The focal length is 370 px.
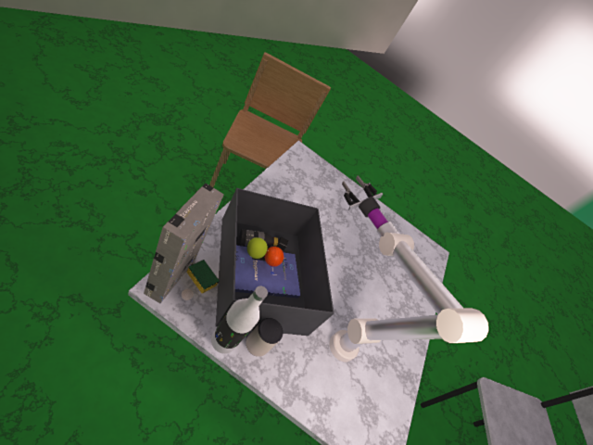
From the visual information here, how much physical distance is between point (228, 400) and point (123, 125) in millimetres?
1834

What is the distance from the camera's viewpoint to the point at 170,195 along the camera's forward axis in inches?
89.11

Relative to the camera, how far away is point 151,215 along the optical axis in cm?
211.7

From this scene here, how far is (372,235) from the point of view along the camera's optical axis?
1616 mm

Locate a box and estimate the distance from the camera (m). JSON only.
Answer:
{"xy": [182, 242], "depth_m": 0.825}

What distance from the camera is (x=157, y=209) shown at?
7.082 ft

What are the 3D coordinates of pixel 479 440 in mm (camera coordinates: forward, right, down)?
(2147, 1062, 1266)

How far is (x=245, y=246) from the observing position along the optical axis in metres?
1.284

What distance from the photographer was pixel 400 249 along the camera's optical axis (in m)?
1.083

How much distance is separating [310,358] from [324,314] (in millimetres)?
173

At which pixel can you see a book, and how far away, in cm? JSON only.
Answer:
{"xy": [266, 274], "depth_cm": 122.7}

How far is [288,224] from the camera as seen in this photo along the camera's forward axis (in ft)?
4.478

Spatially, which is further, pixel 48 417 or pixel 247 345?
pixel 48 417

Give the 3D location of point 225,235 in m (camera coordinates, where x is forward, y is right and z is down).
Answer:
(1.201, -0.230, 0.044)

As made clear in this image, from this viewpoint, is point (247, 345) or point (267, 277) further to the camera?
point (267, 277)

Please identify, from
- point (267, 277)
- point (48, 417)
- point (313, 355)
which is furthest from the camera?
point (48, 417)

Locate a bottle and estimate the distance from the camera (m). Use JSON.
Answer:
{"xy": [238, 322], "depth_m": 0.897}

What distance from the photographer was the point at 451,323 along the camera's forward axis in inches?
31.32

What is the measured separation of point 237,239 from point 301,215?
24.2 cm

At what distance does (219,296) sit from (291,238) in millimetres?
394
